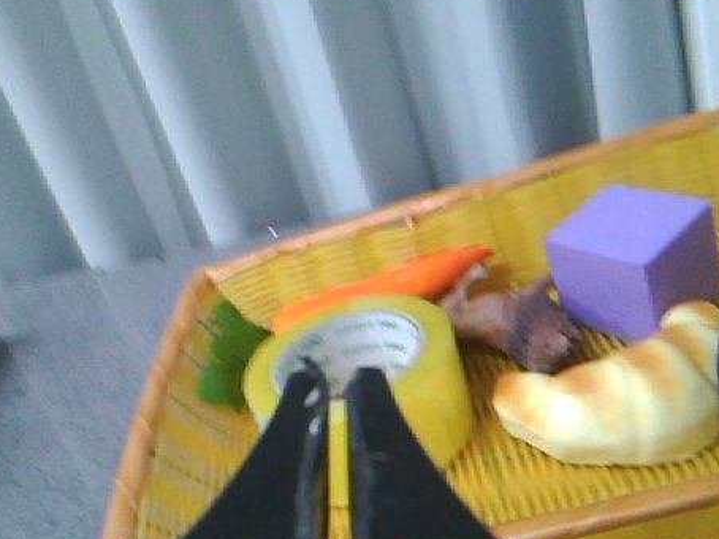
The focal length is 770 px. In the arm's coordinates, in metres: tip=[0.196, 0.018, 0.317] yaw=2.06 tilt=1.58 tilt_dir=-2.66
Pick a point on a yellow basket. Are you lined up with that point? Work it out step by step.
Yellow basket: pixel (577, 522)
Going straight down, the gripper lands: below the picture
Error right in the picture ~ 0.040 m
Error up in the picture ~ 0.097 m
Picture right, in the arm's axes = (cos(yaw), sin(yaw)) = (cos(2.06), sin(2.06)) = (-0.470, 0.883)
Picture up, in the arm's axes = (-sin(yaw), cos(yaw)) = (-0.883, -0.470)
Move = error right * picture right + error up * picture up = 0.040 * (-0.470, 0.883) + 0.097 * (-0.883, -0.470) = (-0.104, -0.010) m
Goal = tip + move = (0.196, 0.018) + (-0.104, -0.010) = (0.092, 0.008) m
Length of the move = sqrt((-0.104)**2 + (-0.010)**2) = 0.104 m
Lined up (within 0.02 m)? 0.104 >= 0.02, so no
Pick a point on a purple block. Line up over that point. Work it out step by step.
Purple block: pixel (632, 254)
Going straight down, the gripper lands: below the picture
Error right in the picture ~ 0.118 m
Error up in the picture ~ 0.251 m
Picture right, in the arm's axes = (cos(yaw), sin(yaw)) = (cos(2.06), sin(2.06)) = (-0.470, 0.883)
Picture up, in the arm's axes = (-sin(yaw), cos(yaw)) = (-0.883, -0.470)
Move = error right * picture right + error up * picture up = 0.118 * (-0.470, 0.883) + 0.251 * (-0.883, -0.470) = (-0.277, -0.014) m
Goal = tip + move = (0.196, 0.018) + (-0.277, -0.014) = (-0.081, 0.004) m
Length of the move = sqrt((-0.277)**2 + (-0.014)**2) = 0.277 m
Lined up before moving (within 0.02 m)? 0.277 >= 0.02, so no
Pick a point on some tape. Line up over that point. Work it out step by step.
Tape: pixel (398, 333)
Going straight down, the gripper lands: below the picture
Error right in the picture ~ -0.006 m
Error up in the picture ~ 0.273 m
Picture right, in the arm's axes = (cos(yaw), sin(yaw)) = (cos(2.06), sin(2.06)) = (-0.470, 0.883)
Picture up, in the arm's axes = (-sin(yaw), cos(yaw)) = (-0.883, -0.470)
Move = error right * picture right + error up * picture up = -0.006 * (-0.470, 0.883) + 0.273 * (-0.883, -0.470) = (-0.238, -0.134) m
Goal = tip + move = (0.196, 0.018) + (-0.238, -0.134) = (-0.042, -0.116) m
Length of the move = sqrt((-0.238)**2 + (-0.134)**2) = 0.273 m
Lined up before moving (within 0.02 m)? 0.273 >= 0.02, so no
